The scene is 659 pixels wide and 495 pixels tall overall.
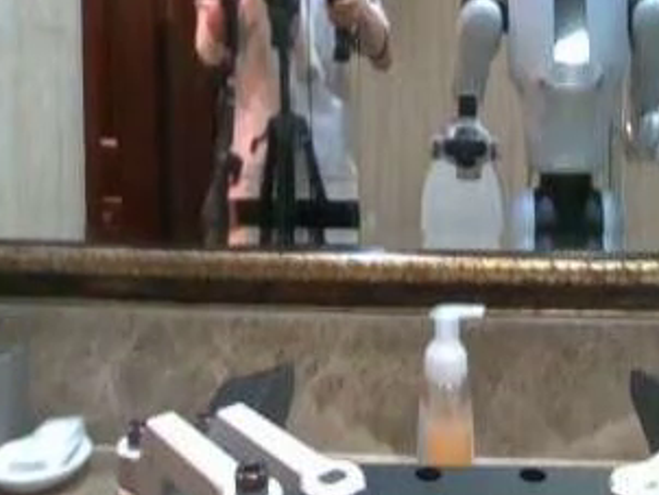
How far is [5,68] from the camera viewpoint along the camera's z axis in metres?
1.21

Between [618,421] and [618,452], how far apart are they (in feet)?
0.09

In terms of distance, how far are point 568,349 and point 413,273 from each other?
181 mm

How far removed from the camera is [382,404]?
2.599 feet

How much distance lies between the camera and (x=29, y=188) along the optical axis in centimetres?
130.1

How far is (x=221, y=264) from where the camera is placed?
79.0 centimetres

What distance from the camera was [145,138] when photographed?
6.773 feet

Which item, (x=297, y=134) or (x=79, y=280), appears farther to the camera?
(x=297, y=134)

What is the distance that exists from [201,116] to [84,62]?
650 mm

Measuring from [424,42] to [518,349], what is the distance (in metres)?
1.41

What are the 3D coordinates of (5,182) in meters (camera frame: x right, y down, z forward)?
(-0.528, -0.086, 1.240)

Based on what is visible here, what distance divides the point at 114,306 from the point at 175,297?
67 mm

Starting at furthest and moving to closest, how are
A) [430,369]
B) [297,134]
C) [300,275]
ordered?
1. [297,134]
2. [300,275]
3. [430,369]

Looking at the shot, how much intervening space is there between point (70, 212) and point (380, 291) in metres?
0.85

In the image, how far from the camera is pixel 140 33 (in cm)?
203.4

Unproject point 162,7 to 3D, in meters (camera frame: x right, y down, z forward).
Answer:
(-0.466, -0.510, 2.025)

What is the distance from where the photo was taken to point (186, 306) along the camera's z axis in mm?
817

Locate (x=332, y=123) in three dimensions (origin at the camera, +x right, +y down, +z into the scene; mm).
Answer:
(8, -242, 1818)

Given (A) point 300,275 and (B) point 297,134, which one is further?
(B) point 297,134

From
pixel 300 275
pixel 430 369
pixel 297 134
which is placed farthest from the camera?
pixel 297 134

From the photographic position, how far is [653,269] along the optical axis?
2.338ft

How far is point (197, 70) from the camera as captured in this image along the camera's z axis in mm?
2025

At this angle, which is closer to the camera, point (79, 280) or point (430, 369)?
point (430, 369)
